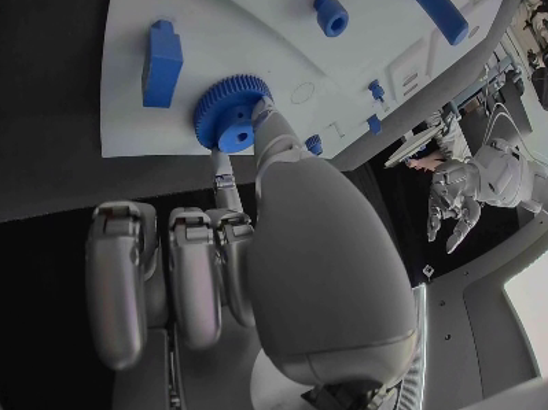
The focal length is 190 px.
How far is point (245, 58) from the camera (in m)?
0.098
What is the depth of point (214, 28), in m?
0.075
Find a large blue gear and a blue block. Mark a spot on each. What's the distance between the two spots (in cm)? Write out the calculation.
Large blue gear: at (221, 118), depth ≈ 11.1 cm
Blue block: at (164, 59), depth ≈ 5.3 cm
Offset in the image plane ≈ 0.7 cm
Depth offset = 11.1 - 5.3 = 5.8 cm
Distance = √(offset in the image plane² + depth offset²) = √(0.7² + 5.8²) = 5.8 cm
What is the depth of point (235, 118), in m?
0.110
